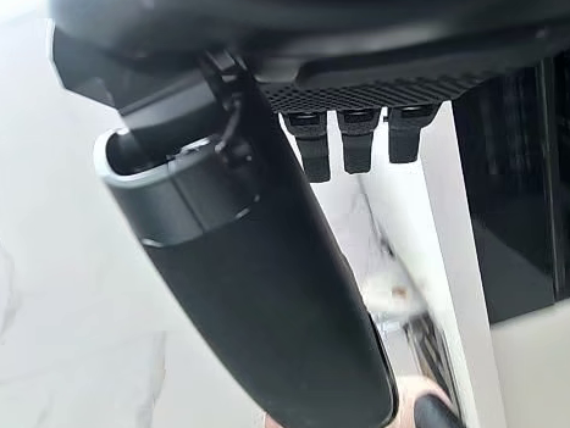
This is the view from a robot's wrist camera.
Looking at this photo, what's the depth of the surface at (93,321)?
0.784 meters
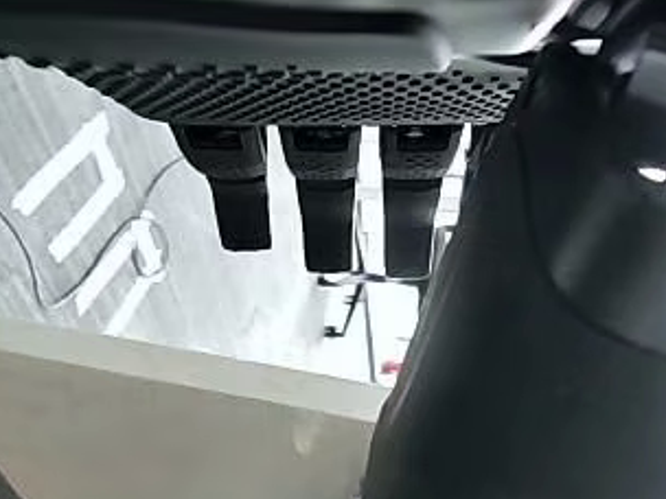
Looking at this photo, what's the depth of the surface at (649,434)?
0.065 meters
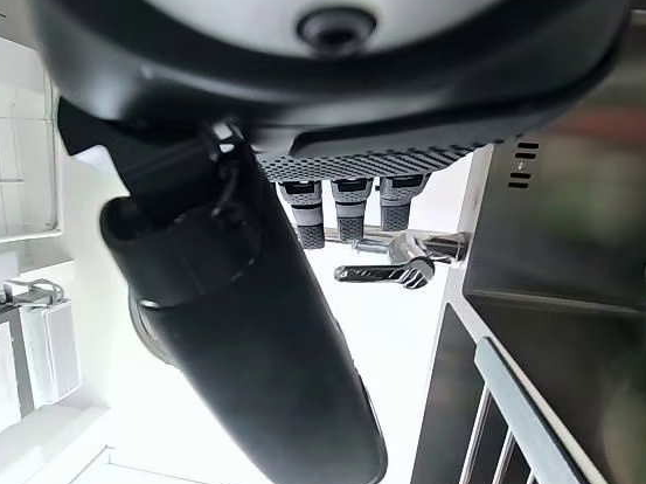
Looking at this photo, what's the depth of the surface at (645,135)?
0.333 meters
